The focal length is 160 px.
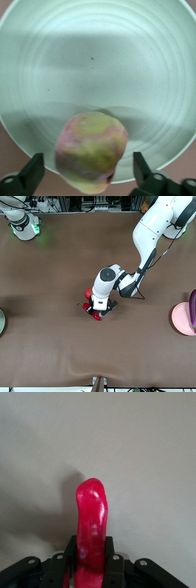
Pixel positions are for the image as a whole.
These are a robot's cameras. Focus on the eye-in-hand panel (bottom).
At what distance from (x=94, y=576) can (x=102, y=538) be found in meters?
0.03

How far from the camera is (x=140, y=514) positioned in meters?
0.19

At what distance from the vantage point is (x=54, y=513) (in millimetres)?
161

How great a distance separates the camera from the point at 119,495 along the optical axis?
0.18 metres

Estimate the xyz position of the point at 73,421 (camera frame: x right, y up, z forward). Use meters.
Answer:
(-0.024, 0.067, 0.155)

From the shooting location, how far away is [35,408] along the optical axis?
14.3 cm

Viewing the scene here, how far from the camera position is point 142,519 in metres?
0.20

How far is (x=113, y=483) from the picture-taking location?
0.18 m

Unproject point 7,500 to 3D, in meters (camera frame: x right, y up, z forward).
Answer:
(-0.083, -0.010, 0.147)

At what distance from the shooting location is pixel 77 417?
0.15 metres

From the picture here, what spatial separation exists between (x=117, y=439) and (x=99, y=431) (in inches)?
0.83

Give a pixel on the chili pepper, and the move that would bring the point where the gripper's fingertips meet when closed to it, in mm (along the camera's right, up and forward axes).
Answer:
(91, 526), offset (1, 35, -37)

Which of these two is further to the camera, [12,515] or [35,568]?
[12,515]

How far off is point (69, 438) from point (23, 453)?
0.147 feet

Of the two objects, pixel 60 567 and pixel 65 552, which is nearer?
pixel 60 567

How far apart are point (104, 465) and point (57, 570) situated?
0.366 feet

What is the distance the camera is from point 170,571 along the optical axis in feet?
0.73
